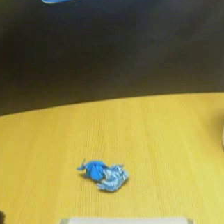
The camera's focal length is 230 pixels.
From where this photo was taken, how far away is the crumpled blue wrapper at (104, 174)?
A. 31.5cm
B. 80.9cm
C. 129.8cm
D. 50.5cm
A. 31.5cm
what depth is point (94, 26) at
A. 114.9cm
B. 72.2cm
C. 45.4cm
C. 45.4cm
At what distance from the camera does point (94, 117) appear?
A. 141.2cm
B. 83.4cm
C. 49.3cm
C. 49.3cm
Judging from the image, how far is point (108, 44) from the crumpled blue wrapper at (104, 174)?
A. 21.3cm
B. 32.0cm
B. 32.0cm
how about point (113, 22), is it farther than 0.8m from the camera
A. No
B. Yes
A. No
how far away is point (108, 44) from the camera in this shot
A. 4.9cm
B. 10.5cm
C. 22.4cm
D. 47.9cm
D. 47.9cm
